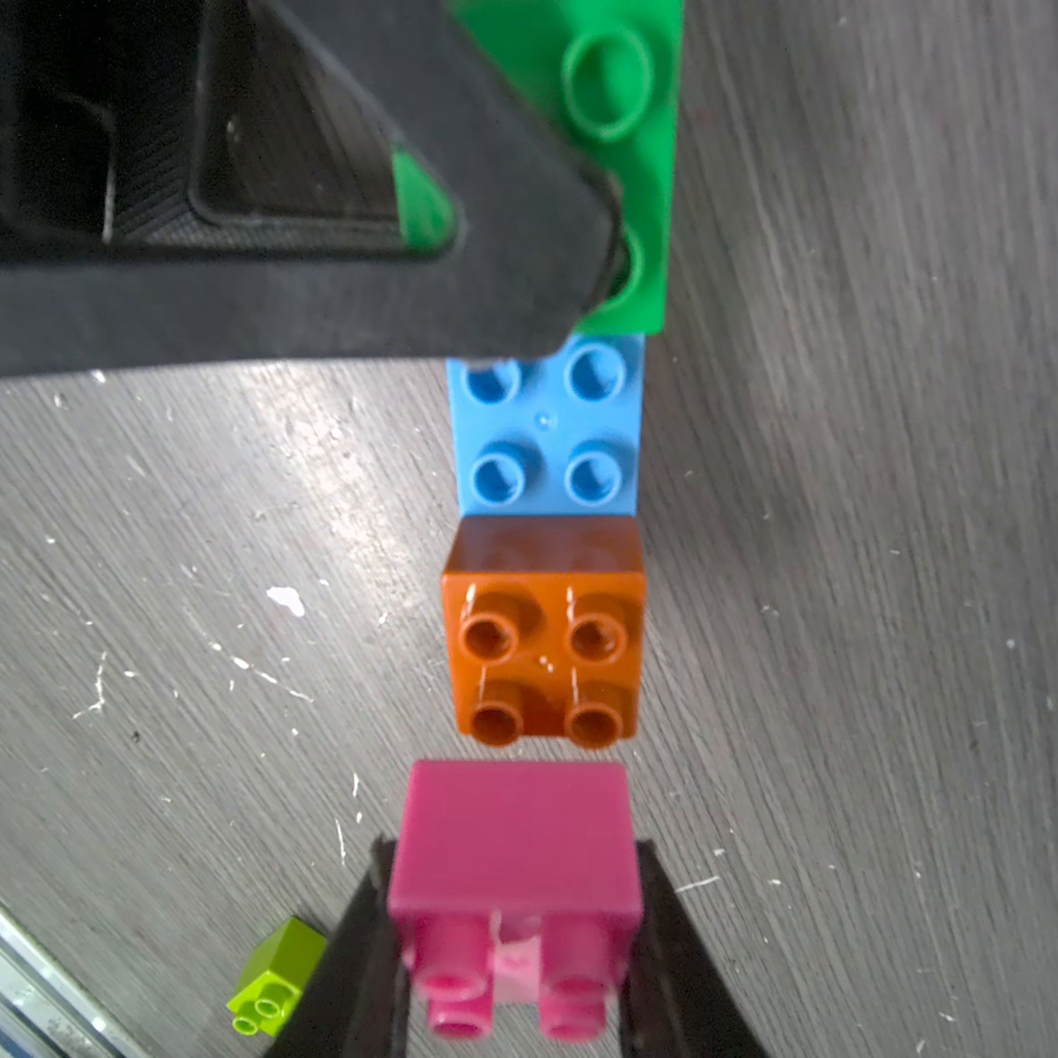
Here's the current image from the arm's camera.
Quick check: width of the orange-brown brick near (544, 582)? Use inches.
I'd say 1.1 in.

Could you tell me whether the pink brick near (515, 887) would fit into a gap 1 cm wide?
Nope

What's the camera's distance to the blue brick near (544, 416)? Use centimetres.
Depth: 8.9 cm.

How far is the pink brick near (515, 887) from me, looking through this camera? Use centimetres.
7.1 cm from the camera.

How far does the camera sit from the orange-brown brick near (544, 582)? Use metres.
Approximately 0.086 m.

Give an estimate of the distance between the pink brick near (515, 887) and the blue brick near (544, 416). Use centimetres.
5.9 cm or so.

